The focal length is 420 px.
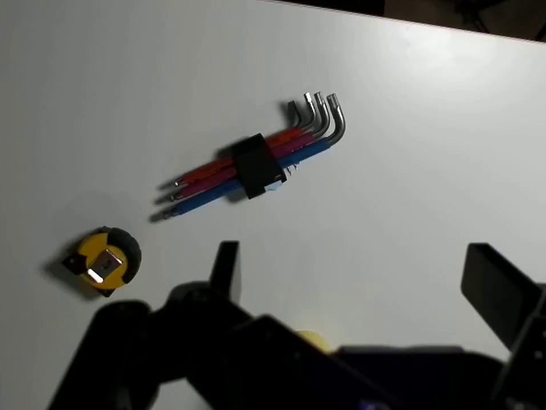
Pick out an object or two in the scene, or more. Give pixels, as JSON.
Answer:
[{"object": "mug", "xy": [314, 340]}]

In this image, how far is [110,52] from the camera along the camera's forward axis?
445 mm

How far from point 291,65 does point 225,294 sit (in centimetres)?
40.0

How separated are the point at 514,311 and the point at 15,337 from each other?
1.790ft

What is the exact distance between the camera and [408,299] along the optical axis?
0.569 metres

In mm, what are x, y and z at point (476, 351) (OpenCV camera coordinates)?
(297, 214, 607)

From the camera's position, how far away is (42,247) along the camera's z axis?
480 millimetres

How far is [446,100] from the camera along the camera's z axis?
1.687 feet

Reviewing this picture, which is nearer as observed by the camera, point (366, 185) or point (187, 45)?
point (187, 45)

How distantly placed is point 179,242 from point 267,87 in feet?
0.689

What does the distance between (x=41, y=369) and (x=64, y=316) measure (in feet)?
0.247

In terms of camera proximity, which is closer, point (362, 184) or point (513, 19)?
point (362, 184)

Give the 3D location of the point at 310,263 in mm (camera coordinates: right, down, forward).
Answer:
(49, 75, 535)

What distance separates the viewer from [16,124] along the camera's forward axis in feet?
1.469

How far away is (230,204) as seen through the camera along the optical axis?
19.79 inches

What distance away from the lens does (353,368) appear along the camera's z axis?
0.083m

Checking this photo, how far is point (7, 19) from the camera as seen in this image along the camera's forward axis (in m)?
0.425
